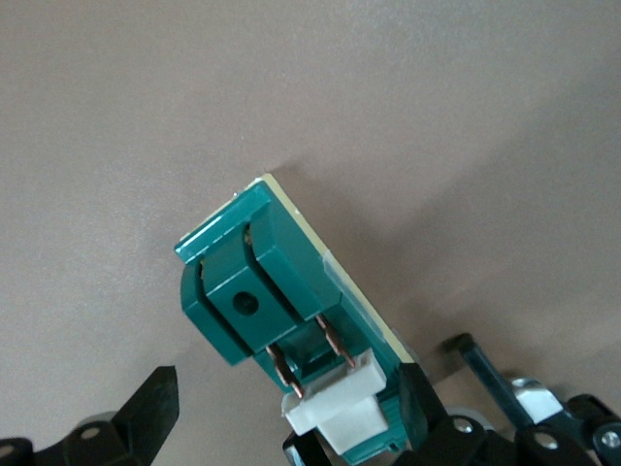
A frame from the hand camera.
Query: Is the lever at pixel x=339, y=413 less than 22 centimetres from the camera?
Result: Yes
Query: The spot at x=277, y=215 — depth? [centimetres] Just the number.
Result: 13.4
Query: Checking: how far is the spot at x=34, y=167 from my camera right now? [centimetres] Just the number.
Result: 16.4
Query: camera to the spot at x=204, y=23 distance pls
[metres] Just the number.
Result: 0.142
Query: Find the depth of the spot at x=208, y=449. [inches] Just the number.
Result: 7.9
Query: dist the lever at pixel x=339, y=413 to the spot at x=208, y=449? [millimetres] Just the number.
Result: 108
